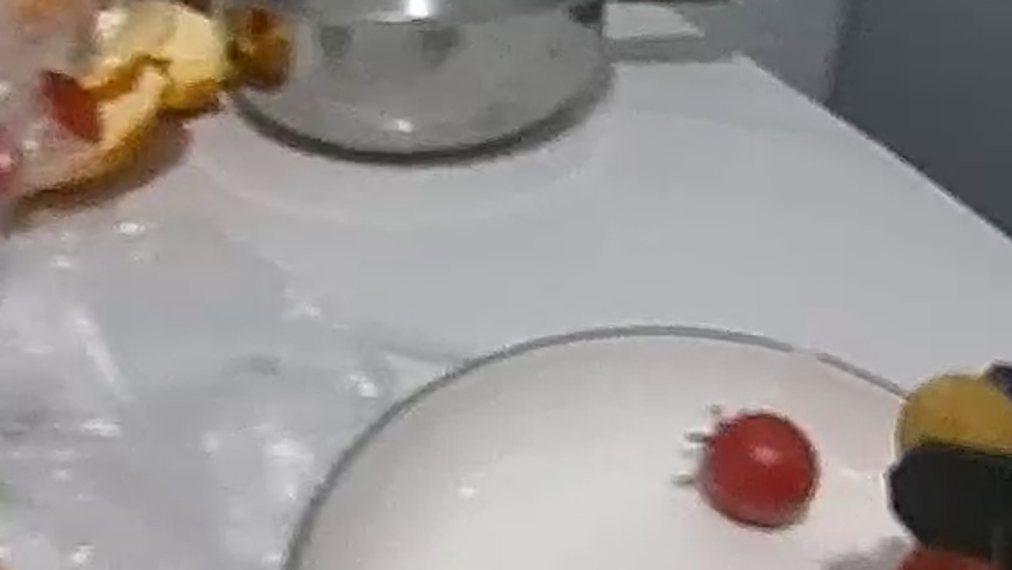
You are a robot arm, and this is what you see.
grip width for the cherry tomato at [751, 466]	28 mm
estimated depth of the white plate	266 mm
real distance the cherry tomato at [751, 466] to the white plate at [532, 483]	53 mm
